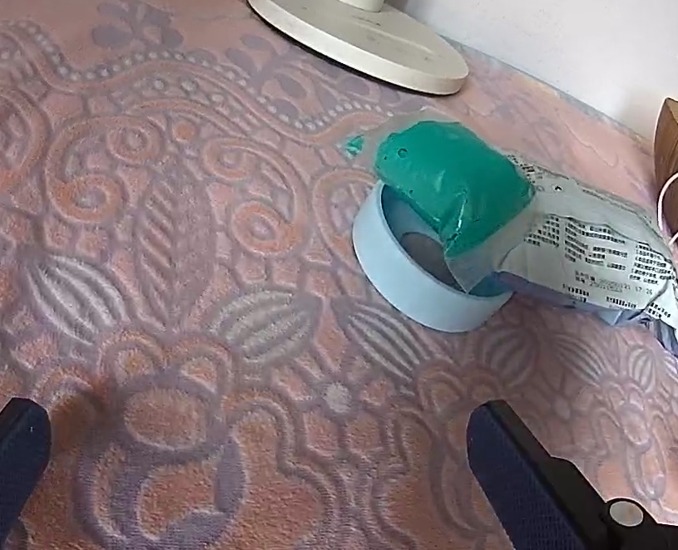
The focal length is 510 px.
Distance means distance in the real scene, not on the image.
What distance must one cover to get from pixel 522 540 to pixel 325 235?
12.7cm

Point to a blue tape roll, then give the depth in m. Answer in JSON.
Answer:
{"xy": [408, 267], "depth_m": 0.169}

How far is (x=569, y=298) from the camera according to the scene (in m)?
0.18

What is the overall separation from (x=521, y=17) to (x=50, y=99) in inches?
16.71

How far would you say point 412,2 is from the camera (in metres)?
0.41

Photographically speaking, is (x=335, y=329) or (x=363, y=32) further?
(x=363, y=32)

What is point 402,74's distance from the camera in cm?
26.8

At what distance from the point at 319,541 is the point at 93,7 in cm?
25.7

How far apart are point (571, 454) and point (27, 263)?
19.6 centimetres

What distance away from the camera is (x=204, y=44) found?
0.23m

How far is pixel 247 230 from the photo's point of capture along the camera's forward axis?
170mm

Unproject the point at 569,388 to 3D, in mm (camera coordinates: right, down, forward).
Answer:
(96, 46, 192)

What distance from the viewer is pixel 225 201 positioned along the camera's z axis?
0.567 ft

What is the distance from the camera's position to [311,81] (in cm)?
24.8

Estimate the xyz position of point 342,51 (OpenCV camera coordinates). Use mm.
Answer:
(5, -119, 257)

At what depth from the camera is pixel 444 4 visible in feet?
1.34

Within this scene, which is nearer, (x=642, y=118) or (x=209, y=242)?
(x=209, y=242)

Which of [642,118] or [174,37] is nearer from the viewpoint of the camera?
[174,37]
